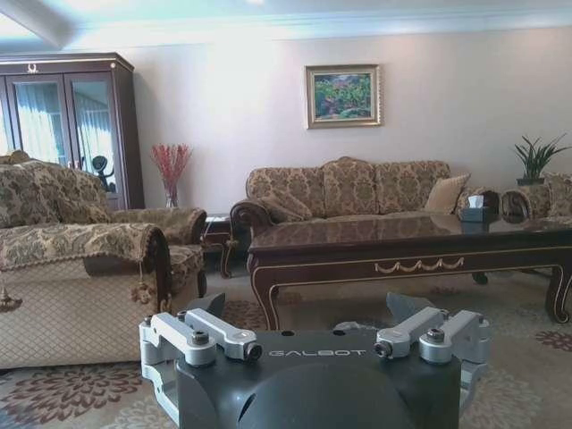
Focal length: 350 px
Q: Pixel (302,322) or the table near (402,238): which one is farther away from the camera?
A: I think pixel (302,322).
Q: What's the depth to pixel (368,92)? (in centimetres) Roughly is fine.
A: 366 cm from the camera.
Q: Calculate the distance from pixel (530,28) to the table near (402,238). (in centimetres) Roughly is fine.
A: Around 353 cm, point to point.
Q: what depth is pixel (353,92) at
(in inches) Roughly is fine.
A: Pixel (353,92) sits about 144 in away.
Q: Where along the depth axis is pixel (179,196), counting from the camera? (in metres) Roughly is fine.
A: 3.71 m.
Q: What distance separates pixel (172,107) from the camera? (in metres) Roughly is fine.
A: That's 3.62 m.
